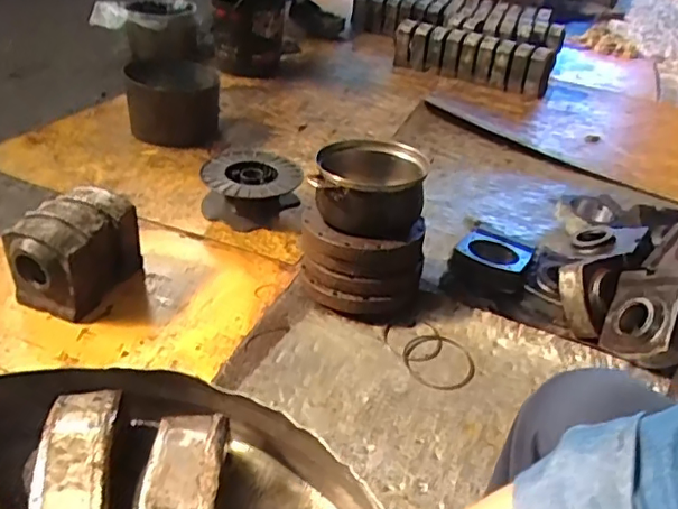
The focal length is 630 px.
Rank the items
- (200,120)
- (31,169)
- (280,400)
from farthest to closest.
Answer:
(200,120) > (31,169) > (280,400)

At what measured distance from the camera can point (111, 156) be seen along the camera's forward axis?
192.7cm

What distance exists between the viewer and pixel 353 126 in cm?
219.0

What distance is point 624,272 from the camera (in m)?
1.318

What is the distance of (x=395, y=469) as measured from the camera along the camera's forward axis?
40.62 inches

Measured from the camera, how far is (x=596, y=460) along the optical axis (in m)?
0.324

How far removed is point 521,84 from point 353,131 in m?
1.023

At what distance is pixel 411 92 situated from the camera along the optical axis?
256.0 centimetres

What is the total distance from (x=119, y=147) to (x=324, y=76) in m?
0.999

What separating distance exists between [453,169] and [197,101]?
2.892ft

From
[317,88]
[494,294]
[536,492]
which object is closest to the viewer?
[536,492]

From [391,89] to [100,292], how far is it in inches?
65.04

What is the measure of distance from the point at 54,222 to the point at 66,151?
0.769m

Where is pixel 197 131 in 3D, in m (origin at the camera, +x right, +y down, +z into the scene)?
(-0.466, -0.406, 2.097)

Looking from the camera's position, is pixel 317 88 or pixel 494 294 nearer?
pixel 494 294

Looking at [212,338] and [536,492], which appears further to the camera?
[212,338]

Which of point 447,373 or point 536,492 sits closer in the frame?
point 536,492

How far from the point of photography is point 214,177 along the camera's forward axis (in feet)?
5.412

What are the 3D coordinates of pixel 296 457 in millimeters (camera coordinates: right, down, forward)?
(-41, 198, 615)

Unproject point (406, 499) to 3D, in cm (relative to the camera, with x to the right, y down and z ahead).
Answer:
(10.6, 38.6, 98.9)

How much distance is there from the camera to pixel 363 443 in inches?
42.01

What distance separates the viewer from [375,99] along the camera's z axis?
8.188 ft

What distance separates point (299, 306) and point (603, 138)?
1721 mm
